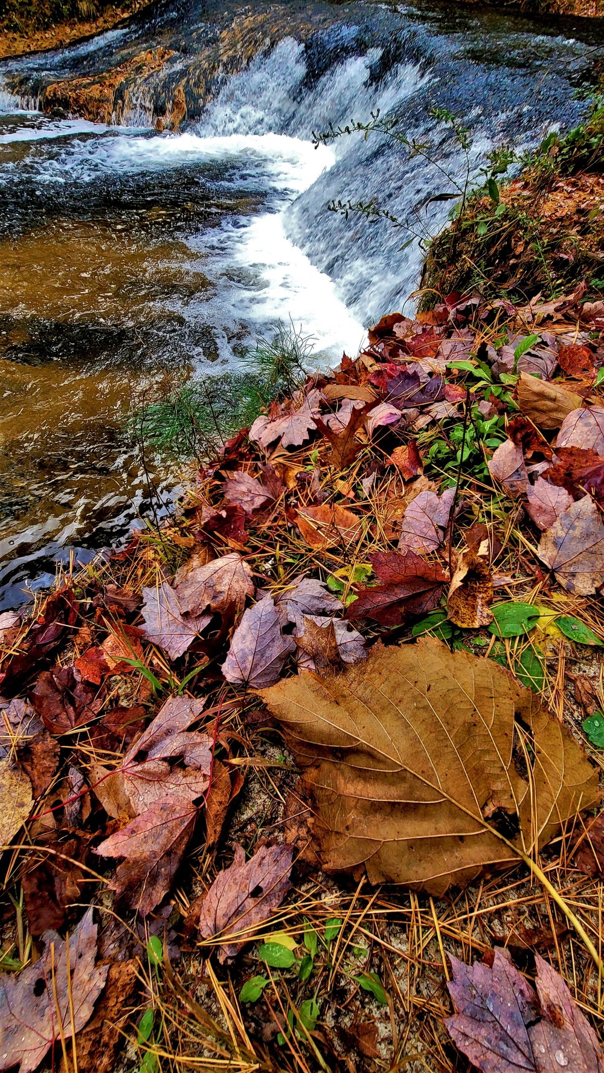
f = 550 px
Which is farther out, the clump of grass at pixel column 224, row 398 or the maple leaf at pixel column 244, row 896? Answer in a sentence.
The clump of grass is farther.
